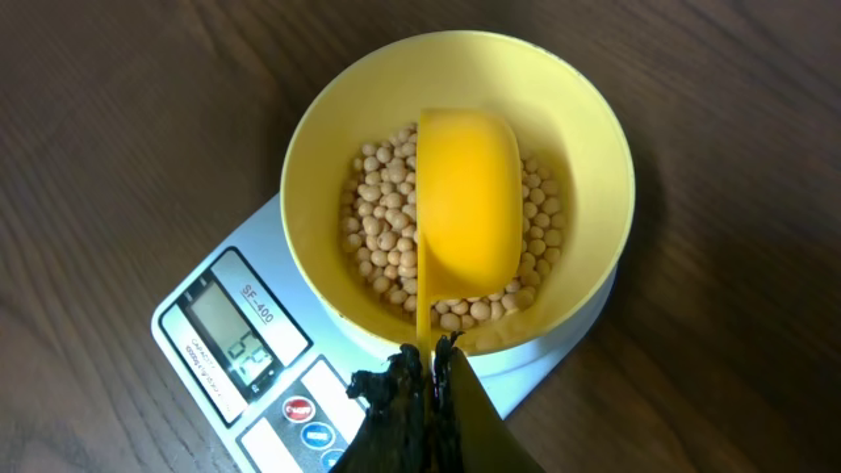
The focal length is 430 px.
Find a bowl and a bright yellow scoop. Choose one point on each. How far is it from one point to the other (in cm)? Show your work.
Bowl: at (475, 70), depth ≈ 17.0 cm
Bright yellow scoop: at (468, 183), depth ≈ 11.6 cm
Difference in the image plane ≈ 5.3 cm
Depth difference = 17.0 - 11.6 = 5.4 cm
Total distance = sqrt(difference in the image plane^2 + depth difference^2) = sqrt(5.3^2 + 5.4^2) = 7.6 cm
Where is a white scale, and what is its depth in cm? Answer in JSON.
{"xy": [264, 359], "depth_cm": 19.9}
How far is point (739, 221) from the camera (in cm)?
21.3
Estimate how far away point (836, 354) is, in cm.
19.0
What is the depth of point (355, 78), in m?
0.17
